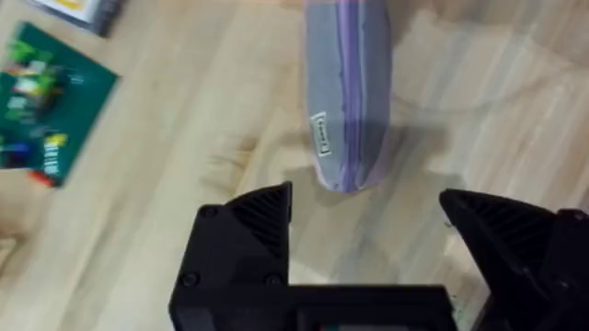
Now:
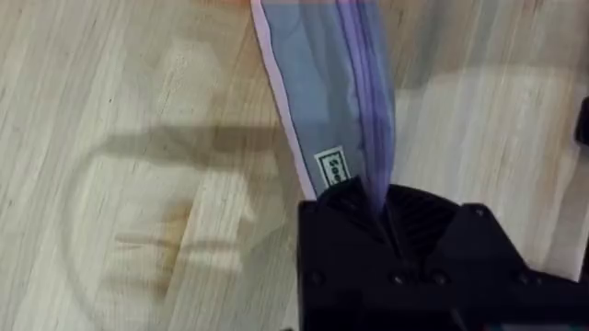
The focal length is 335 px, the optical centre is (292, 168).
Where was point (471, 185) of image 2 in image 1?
[483, 162]
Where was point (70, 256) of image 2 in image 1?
[186, 161]
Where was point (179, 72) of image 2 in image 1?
[262, 53]
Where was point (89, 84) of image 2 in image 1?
[209, 58]
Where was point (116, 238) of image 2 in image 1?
[211, 156]
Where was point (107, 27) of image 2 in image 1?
[223, 22]
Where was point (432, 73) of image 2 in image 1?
[460, 62]
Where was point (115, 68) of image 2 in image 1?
[225, 49]
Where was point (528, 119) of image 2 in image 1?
[559, 110]
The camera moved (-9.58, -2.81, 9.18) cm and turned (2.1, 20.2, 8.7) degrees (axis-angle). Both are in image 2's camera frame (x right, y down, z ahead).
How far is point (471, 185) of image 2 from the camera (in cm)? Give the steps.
Match in image 1: (483, 162)
Lens distortion: small
Without the rotation = (483, 162) rotated by (-2.1, -20.2, -8.7) degrees = (346, 157)
Parallax in x = 346 − 471 = -125 px
Pixels from centre = 346 − 292 = 54 px
Depth = (focal length × move right − pixels from centre × move ahead) ÷ parallax = (335 × (-9.58) − 54 × 9.18) ÷ (-125) = (-3209.3 − 495.72) ÷ (-125) = -3705.02 ÷ (-125) = 29.6 cm
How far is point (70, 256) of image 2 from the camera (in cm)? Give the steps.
Match in image 1: (186, 161)
Lens distortion: small
Without the rotation = (186, 161) rotated by (-2.1, -20.2, -8.7) degrees = (34, 203)
Parallax in y = 203 − 256 = -53 px
Pixels from centre = 203 − 168 = 35 px
Depth = (focal length × move down − pixels from centre × move ahead) ÷ parallax = (335 × (-2.81) − 35 × 9.18) ÷ (-53) = (-941.35 − 321.3) ÷ (-53) = -1262.65 ÷ (-53) = 23.8 cm
